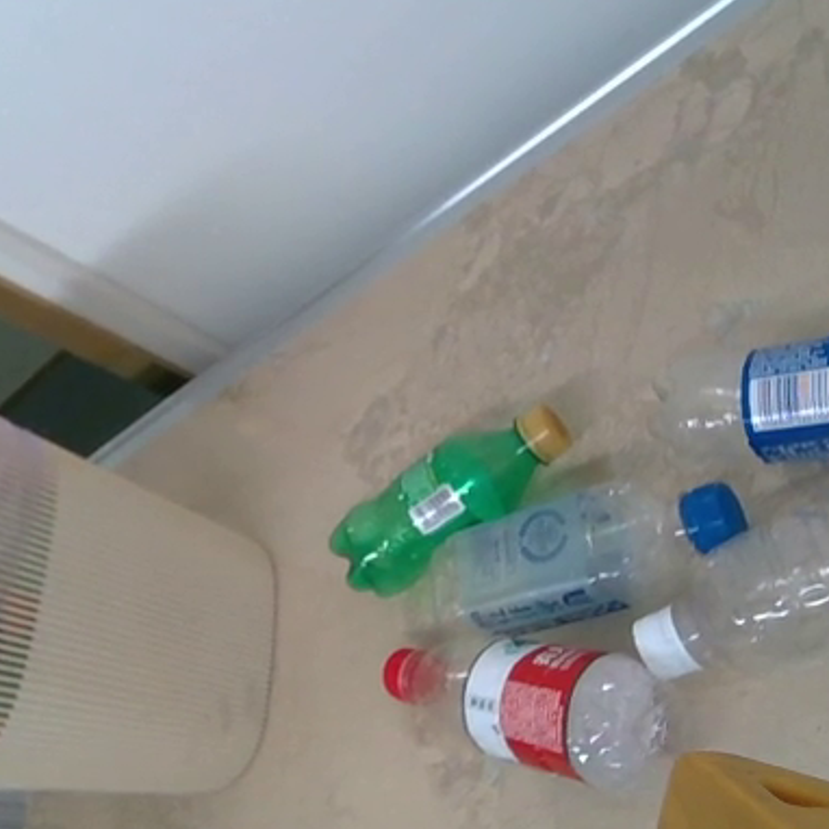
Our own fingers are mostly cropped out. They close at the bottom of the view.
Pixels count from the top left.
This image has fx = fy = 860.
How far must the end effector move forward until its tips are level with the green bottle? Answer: Estimated 36.9 cm.
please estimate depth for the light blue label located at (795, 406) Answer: Estimated at 36.5 cm.
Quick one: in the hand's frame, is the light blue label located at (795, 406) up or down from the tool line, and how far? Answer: It's 6.2 cm down.
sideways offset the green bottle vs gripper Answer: Roughly 9.2 cm to the right.
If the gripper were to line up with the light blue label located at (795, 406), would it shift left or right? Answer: Right, I think.
